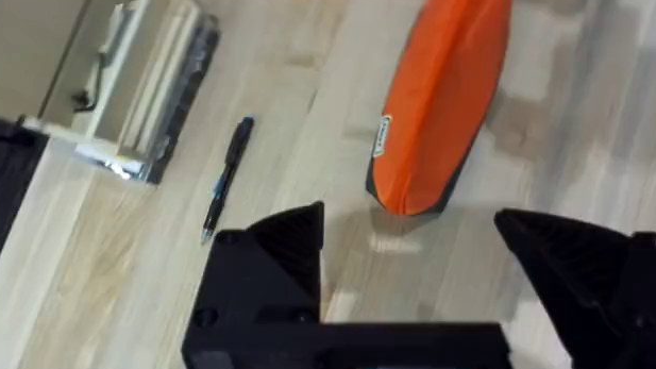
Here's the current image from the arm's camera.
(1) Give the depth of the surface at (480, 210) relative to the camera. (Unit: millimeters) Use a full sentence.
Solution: From where the picture was taken, the surface at (480, 210) is about 361 mm away.
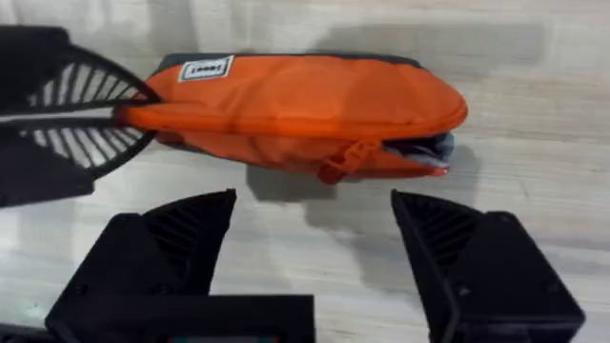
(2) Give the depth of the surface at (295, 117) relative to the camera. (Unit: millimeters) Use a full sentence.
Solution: From where the picture was taken, the surface at (295, 117) is about 192 mm away.
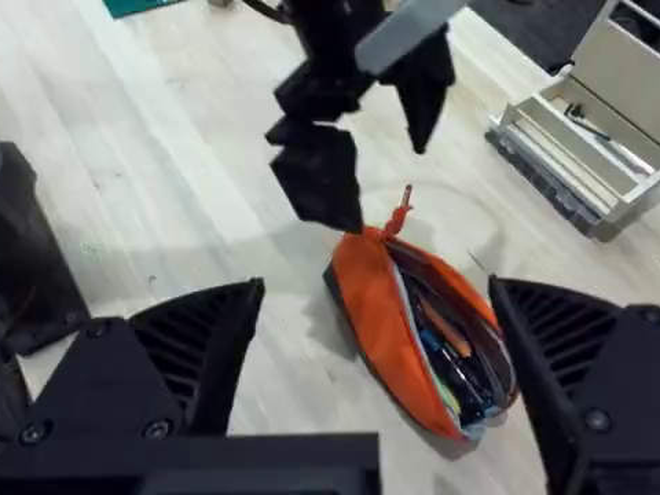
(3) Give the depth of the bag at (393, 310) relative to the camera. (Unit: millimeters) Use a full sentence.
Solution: From where the picture was taken, the bag at (393, 310) is about 457 mm away.
